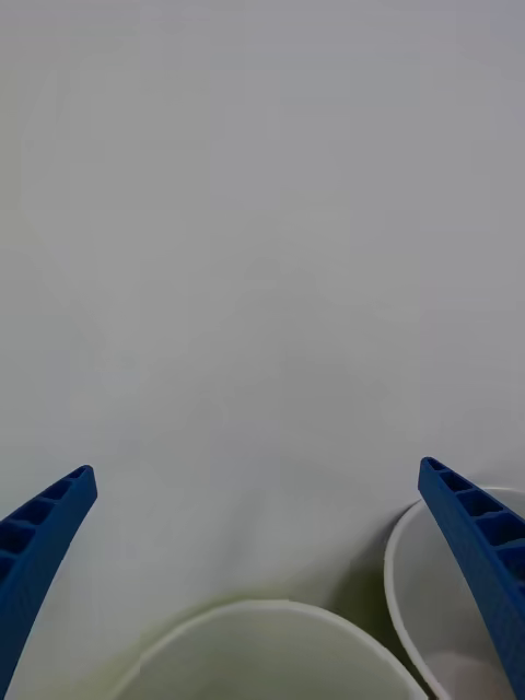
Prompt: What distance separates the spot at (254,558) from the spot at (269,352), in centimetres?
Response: 14.9 centimetres.

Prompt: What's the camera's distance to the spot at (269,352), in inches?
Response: 10.7 inches.

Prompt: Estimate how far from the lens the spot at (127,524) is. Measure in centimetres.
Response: 24.9 centimetres.

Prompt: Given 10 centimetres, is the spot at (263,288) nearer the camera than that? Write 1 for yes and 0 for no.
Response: 0

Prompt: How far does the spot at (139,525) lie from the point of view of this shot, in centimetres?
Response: 25.2 centimetres.

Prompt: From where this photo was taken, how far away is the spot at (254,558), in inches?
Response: 11.9 inches.

